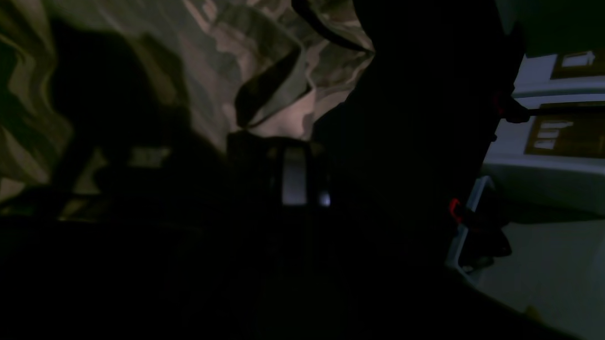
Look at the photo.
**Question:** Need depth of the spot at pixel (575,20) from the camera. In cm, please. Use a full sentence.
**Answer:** The distance from the camera to the spot at pixel (575,20) is 57.2 cm.

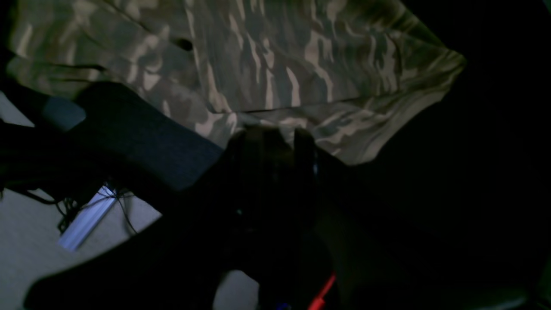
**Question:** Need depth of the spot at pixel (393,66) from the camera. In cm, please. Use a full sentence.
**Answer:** The distance from the camera to the spot at pixel (393,66) is 29.8 cm.

